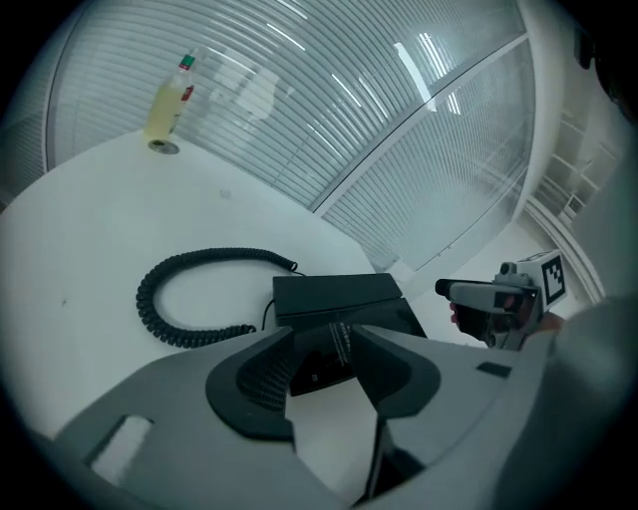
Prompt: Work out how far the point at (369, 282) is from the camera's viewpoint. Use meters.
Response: 0.205 m

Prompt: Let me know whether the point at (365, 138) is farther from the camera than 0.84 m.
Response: No

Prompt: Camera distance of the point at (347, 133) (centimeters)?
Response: 36.3 cm

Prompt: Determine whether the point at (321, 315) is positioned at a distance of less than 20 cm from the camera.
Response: Yes

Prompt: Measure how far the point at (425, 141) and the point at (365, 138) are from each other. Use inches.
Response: 9.7 in

